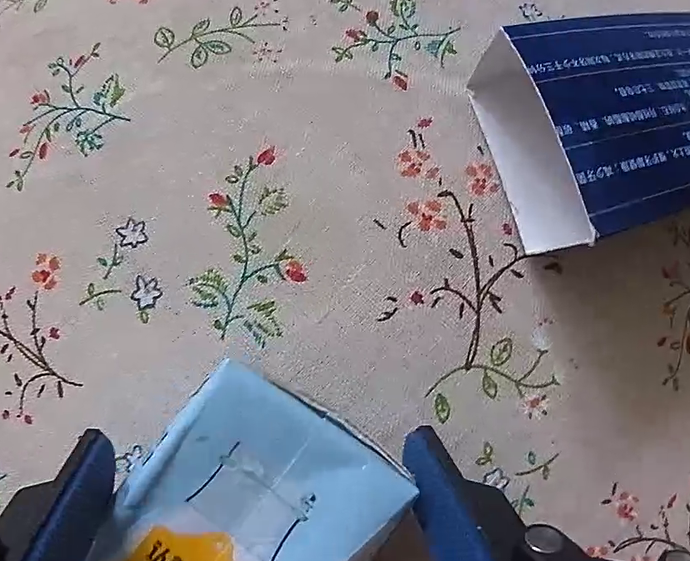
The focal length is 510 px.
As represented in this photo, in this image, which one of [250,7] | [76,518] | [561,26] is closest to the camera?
[76,518]

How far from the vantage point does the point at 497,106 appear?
14.7 centimetres

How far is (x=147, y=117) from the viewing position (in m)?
0.146

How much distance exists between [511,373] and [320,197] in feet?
0.233

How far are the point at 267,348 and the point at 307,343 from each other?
11mm

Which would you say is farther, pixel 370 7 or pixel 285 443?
pixel 370 7

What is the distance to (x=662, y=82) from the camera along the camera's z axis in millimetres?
107

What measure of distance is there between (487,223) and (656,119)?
0.188ft

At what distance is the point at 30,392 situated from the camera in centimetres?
12.8

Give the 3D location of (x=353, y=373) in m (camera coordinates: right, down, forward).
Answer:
(0.003, 0.024, 0.132)

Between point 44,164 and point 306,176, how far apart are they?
85mm

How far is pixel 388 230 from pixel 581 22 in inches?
3.11

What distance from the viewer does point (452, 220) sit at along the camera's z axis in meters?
0.142

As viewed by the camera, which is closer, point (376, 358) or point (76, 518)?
point (76, 518)

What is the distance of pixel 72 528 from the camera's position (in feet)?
0.252

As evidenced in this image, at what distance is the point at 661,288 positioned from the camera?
0.140m

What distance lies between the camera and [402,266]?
0.455ft

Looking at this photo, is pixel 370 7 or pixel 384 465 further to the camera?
pixel 370 7

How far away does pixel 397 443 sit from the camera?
0.424 ft

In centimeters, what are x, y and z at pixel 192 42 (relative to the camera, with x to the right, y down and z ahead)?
(-4.8, -8.0, 15.3)

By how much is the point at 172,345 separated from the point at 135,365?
0.012 metres

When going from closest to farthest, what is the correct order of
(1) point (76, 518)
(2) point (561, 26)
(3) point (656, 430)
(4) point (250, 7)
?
(1) point (76, 518) → (2) point (561, 26) → (3) point (656, 430) → (4) point (250, 7)

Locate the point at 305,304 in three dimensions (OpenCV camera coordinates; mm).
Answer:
(-10, 6, 136)
